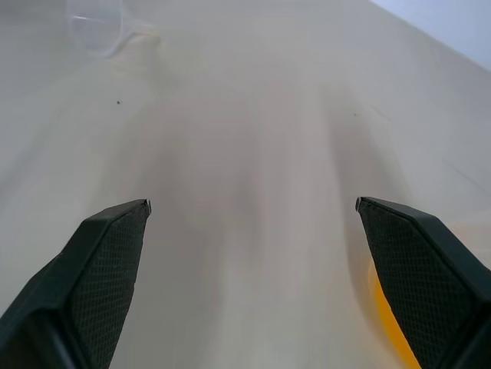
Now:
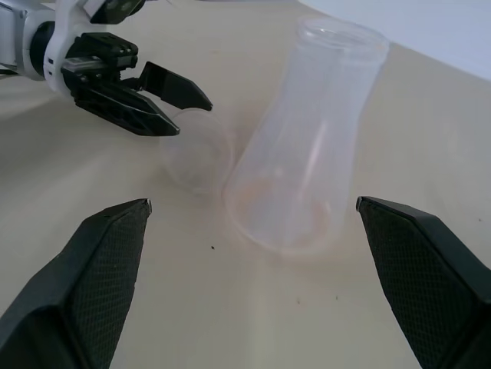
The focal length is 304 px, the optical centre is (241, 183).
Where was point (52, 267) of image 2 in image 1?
on the gripper
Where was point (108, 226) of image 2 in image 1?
on the gripper
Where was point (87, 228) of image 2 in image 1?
on the gripper
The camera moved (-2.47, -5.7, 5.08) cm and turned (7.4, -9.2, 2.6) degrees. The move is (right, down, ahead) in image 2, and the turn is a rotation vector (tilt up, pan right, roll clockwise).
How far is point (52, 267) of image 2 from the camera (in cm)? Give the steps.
Match in image 1: it moves with the camera, so can't triangulate
Estimated depth ≈ 6.1 cm
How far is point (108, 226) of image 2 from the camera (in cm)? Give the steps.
Match in image 1: it moves with the camera, so can't triangulate
Estimated depth ≈ 7.2 cm
